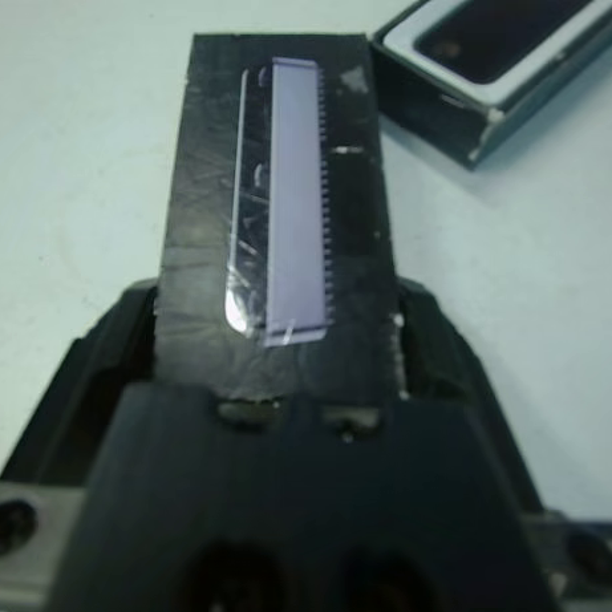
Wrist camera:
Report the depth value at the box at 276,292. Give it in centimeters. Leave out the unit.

9.0

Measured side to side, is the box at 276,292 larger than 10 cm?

no

